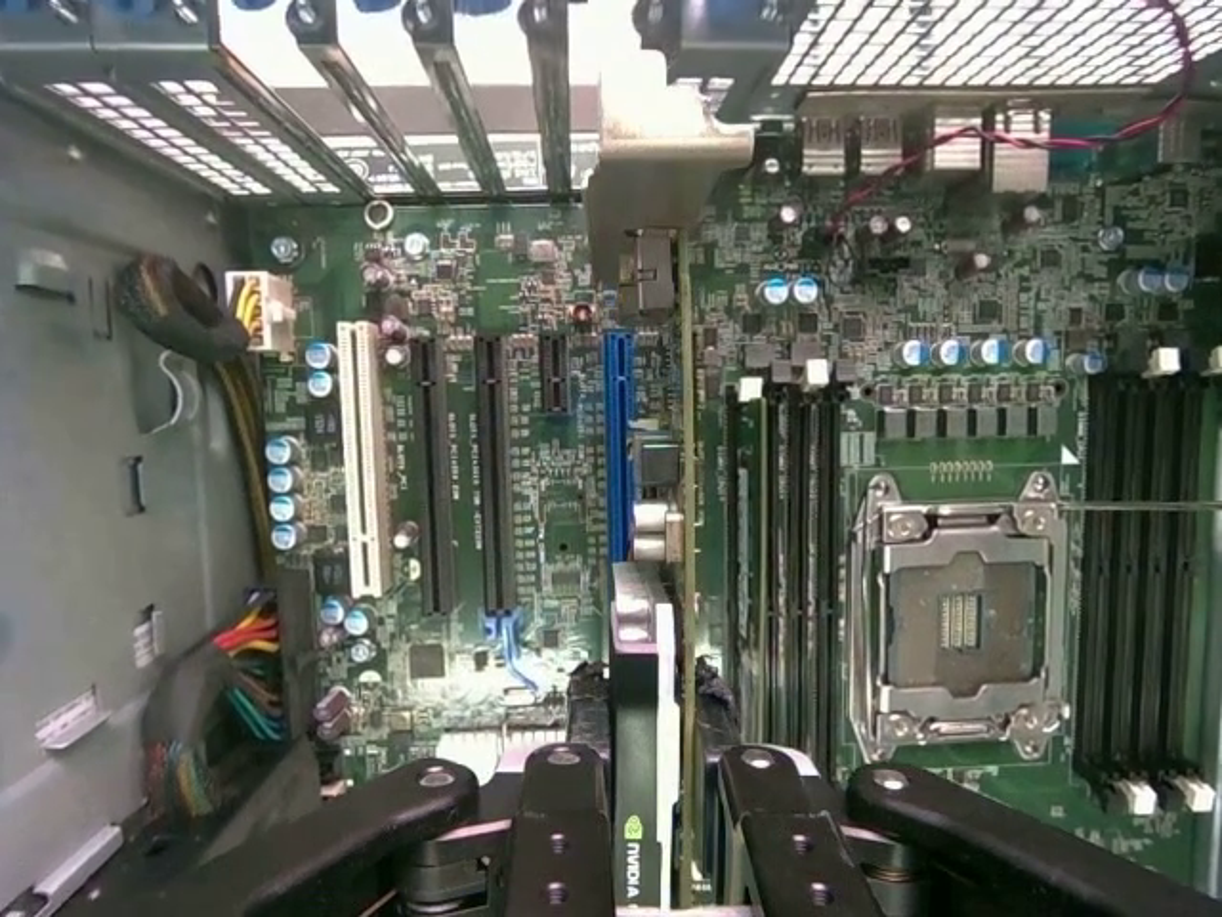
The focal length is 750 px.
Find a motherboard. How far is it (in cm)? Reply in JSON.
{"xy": [948, 381], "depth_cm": 25.0}
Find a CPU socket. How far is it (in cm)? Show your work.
Location: (957, 583)
Endpoints: (955, 502), (958, 741)
Apparent span = √((958 − 955)² + (741 − 502)²) = 239 px
Actual span ≈ 8.4 cm
Distance = focal length × actual span ÷ apparent span = 750 × 8.4 ÷ 239 = 26.4 cm
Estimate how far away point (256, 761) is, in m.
0.210
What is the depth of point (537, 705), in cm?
25.5
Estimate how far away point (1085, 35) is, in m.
0.175
